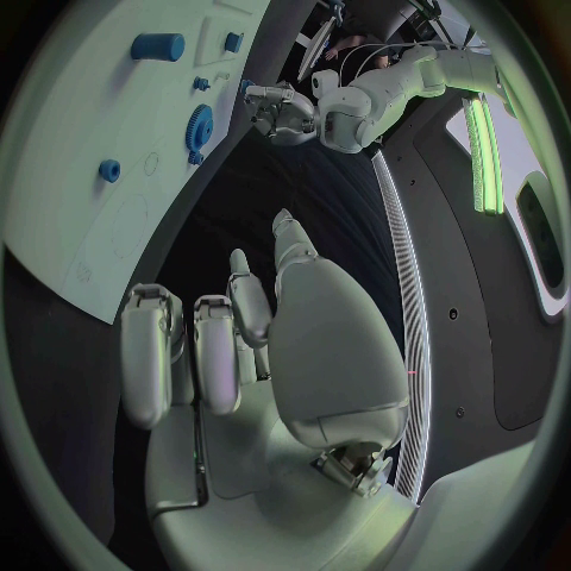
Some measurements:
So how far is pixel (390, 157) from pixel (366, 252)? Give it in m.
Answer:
I'd say 2.222 m.
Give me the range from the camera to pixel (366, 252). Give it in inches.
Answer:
Somewhere near 44.2 in.
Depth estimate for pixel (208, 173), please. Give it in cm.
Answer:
The camera is 34.2 cm from pixel (208, 173).
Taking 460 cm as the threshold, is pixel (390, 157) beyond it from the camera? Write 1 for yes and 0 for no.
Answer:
0
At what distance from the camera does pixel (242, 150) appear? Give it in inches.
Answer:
Roughly 31.0 in.
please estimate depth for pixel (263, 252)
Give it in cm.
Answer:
Its depth is about 65.8 cm.
